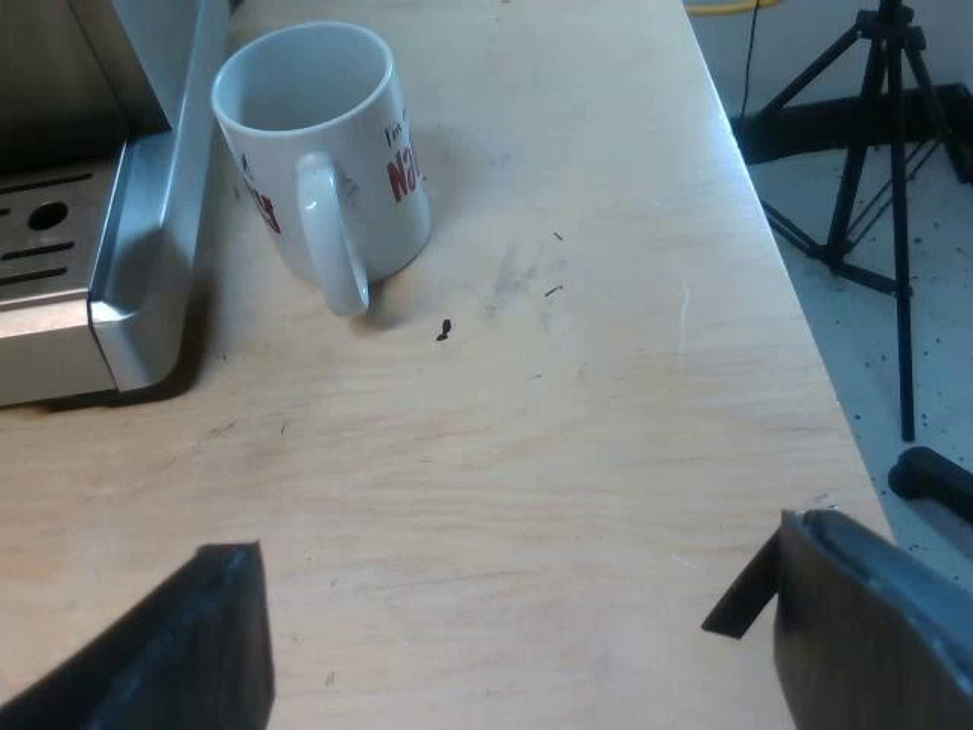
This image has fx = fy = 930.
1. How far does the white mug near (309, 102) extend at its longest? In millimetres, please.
Around 120 millimetres.
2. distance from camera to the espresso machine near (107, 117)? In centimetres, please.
Around 46 centimetres.
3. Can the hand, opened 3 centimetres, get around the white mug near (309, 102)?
No.
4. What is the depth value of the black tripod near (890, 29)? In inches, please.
Around 41 inches.
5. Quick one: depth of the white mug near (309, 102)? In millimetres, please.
Around 450 millimetres.
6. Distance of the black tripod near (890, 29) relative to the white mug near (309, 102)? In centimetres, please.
Around 84 centimetres.
